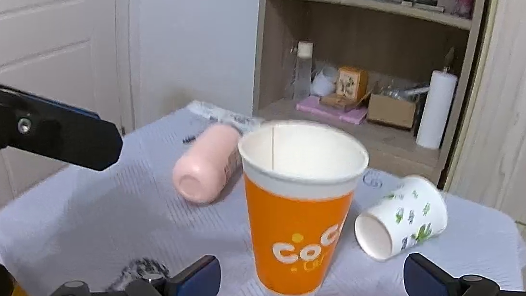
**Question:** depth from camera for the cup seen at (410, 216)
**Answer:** I'd estimate 343 millimeters.

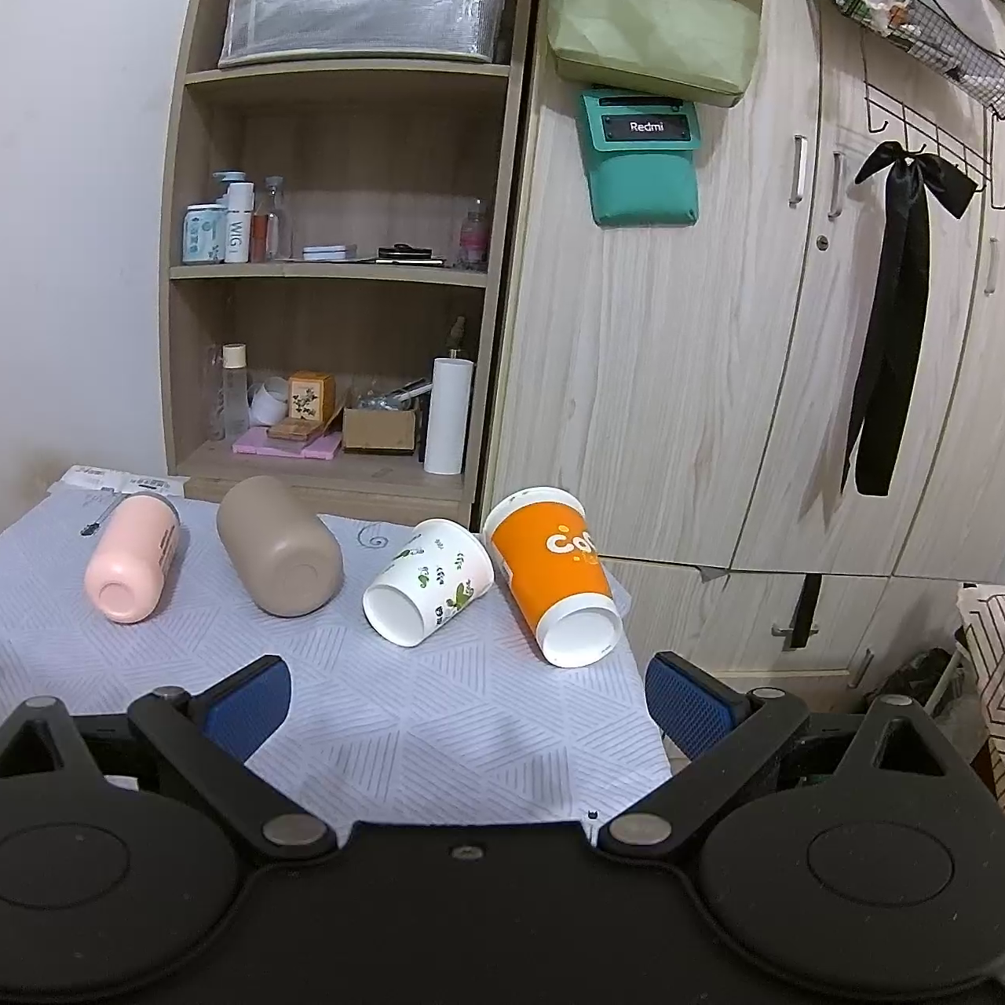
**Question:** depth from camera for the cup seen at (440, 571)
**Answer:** I'd estimate 408 millimeters.

